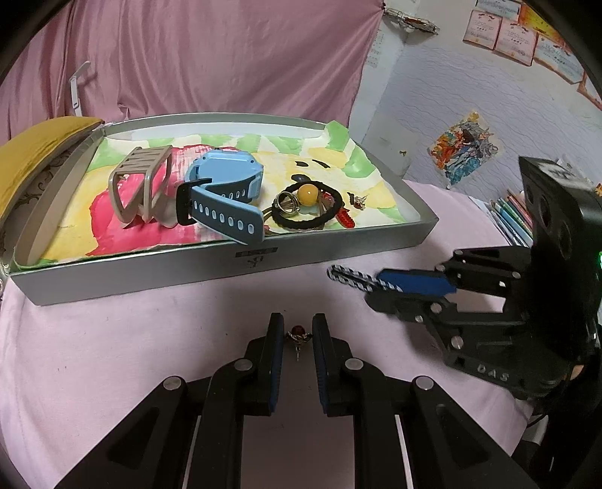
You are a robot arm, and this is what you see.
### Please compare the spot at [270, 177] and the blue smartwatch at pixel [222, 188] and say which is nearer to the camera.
It's the blue smartwatch at pixel [222, 188].

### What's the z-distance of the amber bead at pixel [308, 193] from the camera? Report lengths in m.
I'd estimate 0.173 meters.

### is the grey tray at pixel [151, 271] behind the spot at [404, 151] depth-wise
nope

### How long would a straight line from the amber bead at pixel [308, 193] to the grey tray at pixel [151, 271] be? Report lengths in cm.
Best guess: 12.4 centimeters.

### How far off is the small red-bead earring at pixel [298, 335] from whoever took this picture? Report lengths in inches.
4.9 inches, roughly.

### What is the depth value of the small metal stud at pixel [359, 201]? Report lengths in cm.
It's about 22.9 centimeters away.

